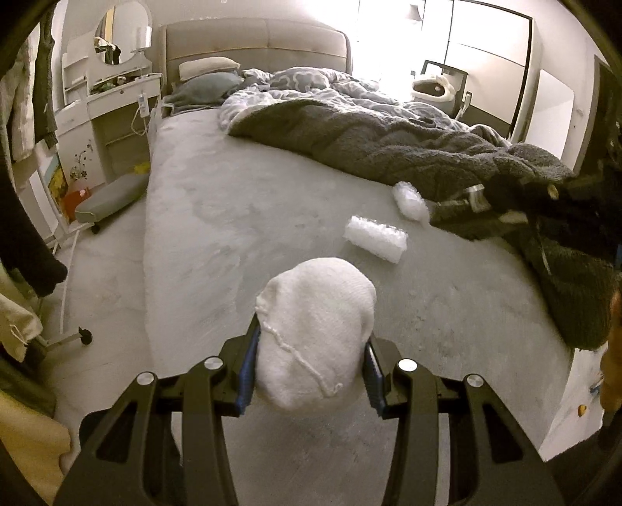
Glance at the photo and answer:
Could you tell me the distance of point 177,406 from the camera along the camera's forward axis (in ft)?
0.198

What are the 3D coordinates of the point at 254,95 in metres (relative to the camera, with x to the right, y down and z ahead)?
(-0.221, -0.657, 0.793)

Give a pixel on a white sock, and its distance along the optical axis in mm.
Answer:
[312, 331], 88 mm

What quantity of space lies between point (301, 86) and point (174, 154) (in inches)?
42.26

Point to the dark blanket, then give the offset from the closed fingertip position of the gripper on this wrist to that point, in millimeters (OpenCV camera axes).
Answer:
[388, 148], offset (128, -210, 211)

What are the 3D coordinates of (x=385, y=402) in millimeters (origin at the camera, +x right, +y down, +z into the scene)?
(25, 46, 64)

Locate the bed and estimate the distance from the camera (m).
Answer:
[233,218], 0.269 m

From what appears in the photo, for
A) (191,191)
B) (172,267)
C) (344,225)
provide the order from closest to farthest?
(172,267) → (344,225) → (191,191)

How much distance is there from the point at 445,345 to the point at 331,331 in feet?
0.456

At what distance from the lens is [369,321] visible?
0.318ft

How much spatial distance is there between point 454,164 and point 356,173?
0.522 feet

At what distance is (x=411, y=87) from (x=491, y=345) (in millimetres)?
2024

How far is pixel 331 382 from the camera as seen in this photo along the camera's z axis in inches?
3.18

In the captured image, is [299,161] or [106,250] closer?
[299,161]

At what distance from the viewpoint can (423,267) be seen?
23.2 cm

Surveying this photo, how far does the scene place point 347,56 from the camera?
1.506 m

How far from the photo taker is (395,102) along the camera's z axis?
105.9 centimetres

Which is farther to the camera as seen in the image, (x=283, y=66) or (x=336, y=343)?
(x=283, y=66)

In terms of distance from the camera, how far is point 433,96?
1.303 m

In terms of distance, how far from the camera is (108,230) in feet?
2.841
